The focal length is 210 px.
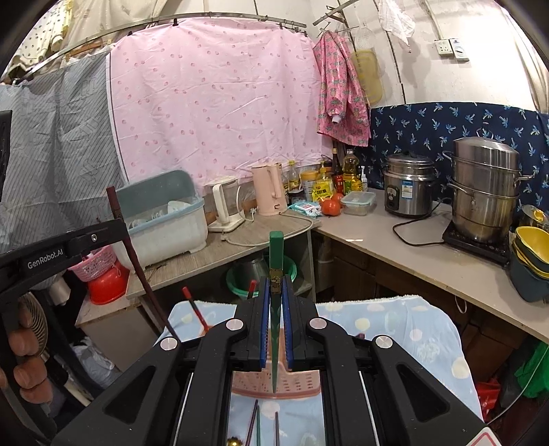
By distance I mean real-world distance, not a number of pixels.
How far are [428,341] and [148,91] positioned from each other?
50.87 inches

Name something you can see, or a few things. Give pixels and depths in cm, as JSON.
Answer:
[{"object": "green chopstick", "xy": [276, 250], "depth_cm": 10.9}, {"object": "red chopstick", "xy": [196, 310], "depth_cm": 32.3}]

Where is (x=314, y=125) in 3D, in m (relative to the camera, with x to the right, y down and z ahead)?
(0.237, -0.654, 1.193)

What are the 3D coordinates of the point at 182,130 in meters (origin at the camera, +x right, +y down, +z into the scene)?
(-0.428, -0.457, 0.827)

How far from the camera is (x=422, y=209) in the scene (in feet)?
2.538

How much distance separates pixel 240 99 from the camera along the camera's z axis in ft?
3.046

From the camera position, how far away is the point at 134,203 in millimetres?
775

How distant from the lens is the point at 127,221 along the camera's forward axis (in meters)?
0.786

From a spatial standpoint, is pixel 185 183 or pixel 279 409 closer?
pixel 279 409

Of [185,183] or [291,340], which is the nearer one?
[291,340]

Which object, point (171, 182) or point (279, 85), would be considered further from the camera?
point (279, 85)

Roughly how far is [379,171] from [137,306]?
1.470 m

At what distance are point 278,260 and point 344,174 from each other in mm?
1105

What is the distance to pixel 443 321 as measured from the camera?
33.1 centimetres

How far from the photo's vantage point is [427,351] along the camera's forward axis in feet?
0.958

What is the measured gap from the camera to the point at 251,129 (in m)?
1.014

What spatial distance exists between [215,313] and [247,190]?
2.372 ft

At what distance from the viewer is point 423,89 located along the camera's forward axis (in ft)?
2.463
